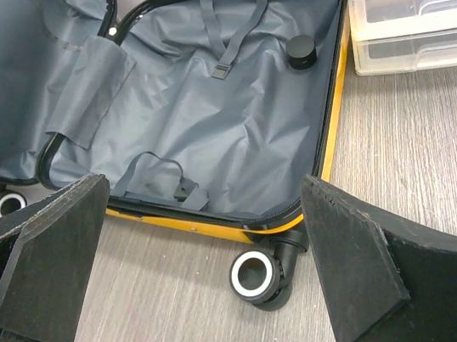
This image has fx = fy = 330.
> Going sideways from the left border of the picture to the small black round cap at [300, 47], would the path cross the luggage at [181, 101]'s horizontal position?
Yes.
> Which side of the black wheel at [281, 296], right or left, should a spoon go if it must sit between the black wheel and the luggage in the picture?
Left.
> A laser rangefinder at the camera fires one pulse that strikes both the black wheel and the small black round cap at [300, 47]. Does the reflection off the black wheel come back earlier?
Yes.
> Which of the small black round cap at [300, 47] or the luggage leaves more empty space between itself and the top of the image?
The luggage.
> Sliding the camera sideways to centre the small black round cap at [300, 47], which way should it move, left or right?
Right.
